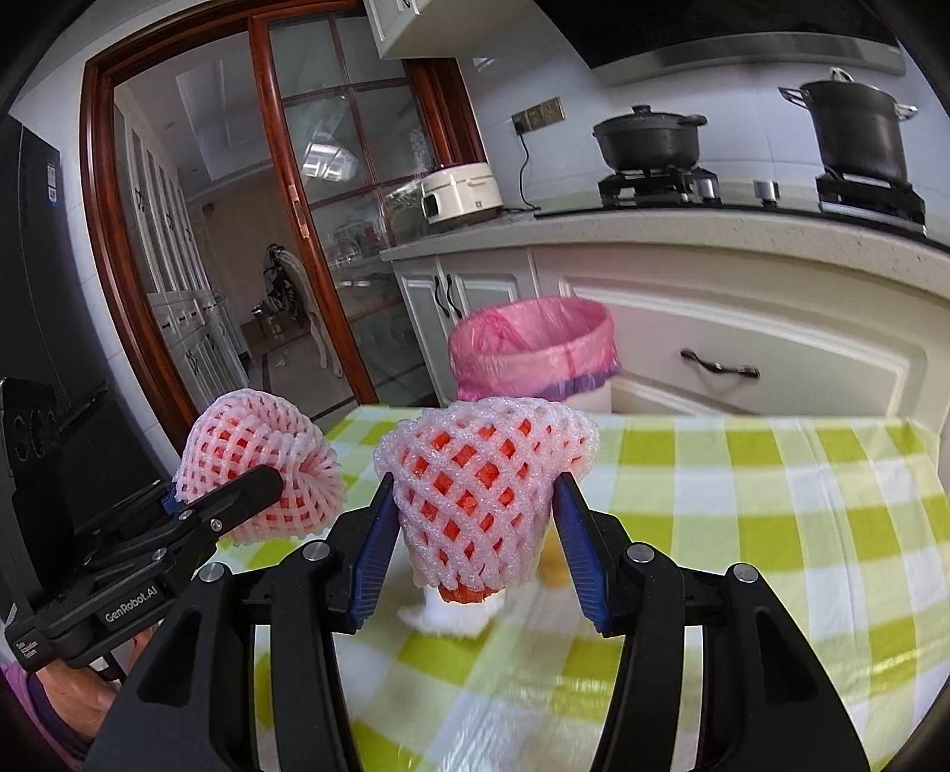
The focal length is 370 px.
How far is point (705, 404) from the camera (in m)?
0.488
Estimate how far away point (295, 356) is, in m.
3.604
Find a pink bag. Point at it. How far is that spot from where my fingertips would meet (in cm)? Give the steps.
Where the fingertips would meet: pixel (480, 493), depth ≈ 12.9 cm
Pink bag: pixel (552, 350), depth ≈ 42.4 cm
Forward = object depth − fingertip depth = 42.4 − 12.9 = 29.5 cm
Right of the fingertips ≈ 8.7 cm
Down from the fingertips ≈ -8.7 cm
Straight-line distance = √(forward² + right² + down²) = √(29.5² + 8.7² + (-8.7)²) = 32.0 cm
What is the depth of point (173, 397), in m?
1.020
